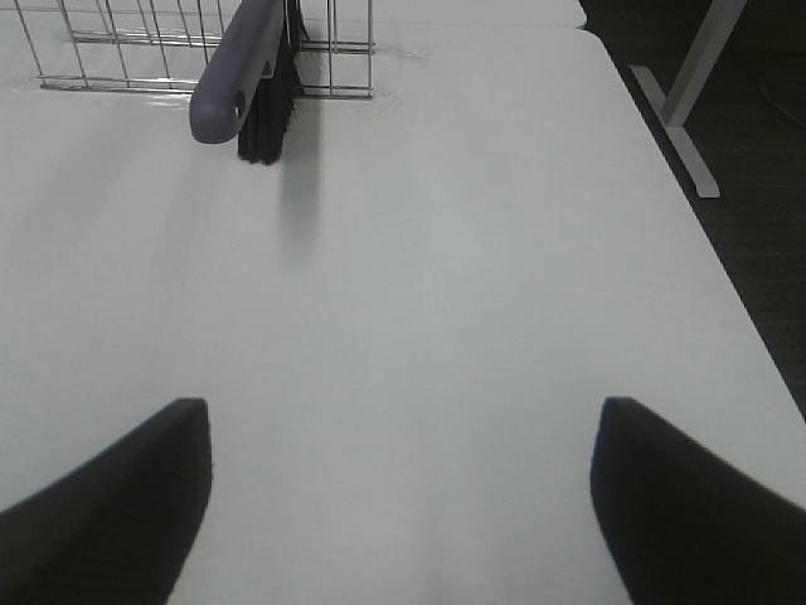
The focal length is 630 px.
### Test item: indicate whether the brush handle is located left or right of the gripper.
Left.

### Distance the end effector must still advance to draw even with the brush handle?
35.7 cm.

